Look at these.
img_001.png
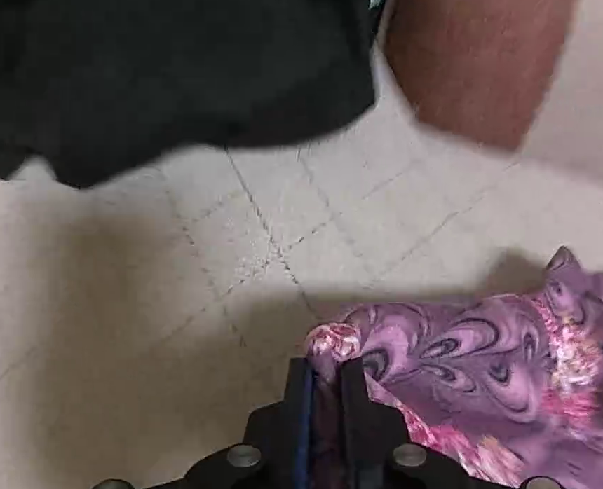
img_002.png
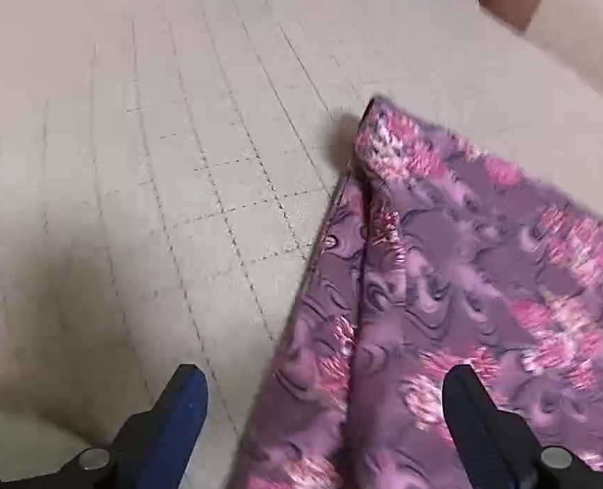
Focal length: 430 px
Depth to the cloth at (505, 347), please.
~22.1 centimeters

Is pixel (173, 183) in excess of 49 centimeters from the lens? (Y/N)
N

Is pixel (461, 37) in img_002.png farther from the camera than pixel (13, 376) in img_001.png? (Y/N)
Y

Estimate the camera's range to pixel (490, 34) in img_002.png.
~50.7 centimeters

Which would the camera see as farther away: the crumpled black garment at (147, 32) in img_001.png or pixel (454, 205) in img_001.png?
pixel (454, 205) in img_001.png

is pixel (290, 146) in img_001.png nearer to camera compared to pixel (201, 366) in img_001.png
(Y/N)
N

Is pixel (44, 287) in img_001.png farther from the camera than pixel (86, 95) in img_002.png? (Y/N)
N

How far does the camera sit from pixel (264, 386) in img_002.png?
~19.9 centimeters

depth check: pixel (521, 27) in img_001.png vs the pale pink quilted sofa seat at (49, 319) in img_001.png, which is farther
pixel (521, 27) in img_001.png

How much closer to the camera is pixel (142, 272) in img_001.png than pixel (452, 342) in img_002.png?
3.9 centimeters

